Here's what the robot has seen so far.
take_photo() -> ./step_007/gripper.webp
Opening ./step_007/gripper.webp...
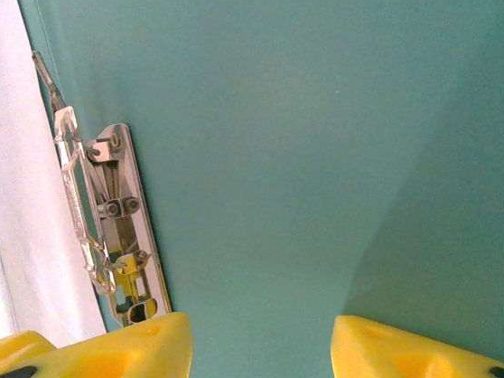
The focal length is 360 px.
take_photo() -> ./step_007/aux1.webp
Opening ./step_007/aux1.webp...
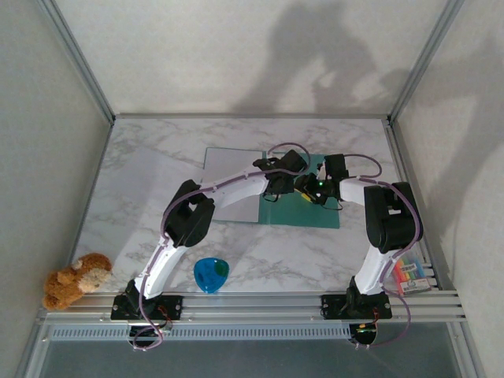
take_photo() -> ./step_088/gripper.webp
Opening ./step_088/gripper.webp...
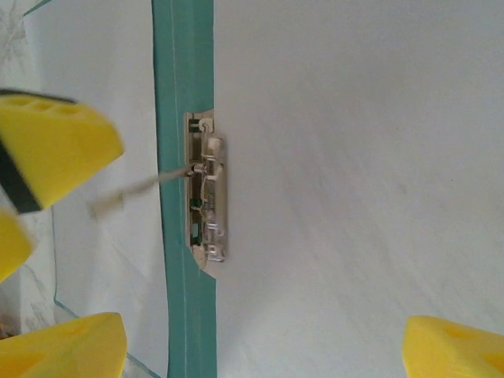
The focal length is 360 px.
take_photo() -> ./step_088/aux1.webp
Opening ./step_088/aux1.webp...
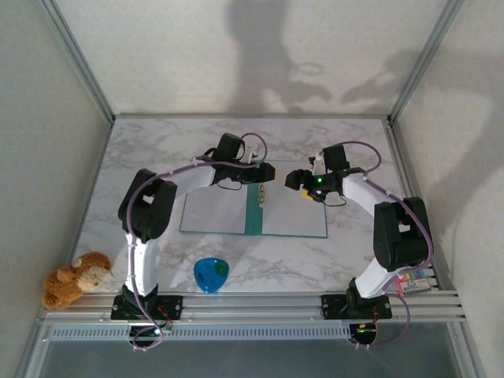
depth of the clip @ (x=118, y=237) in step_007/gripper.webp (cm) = 14.3
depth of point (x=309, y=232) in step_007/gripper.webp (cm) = 9.3
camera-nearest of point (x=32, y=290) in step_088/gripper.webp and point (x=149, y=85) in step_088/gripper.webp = point (x=149, y=85) in step_088/gripper.webp
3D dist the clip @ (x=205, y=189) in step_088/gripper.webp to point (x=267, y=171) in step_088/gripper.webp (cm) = 4.5
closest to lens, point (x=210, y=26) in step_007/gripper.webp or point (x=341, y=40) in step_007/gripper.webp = point (x=341, y=40) in step_007/gripper.webp
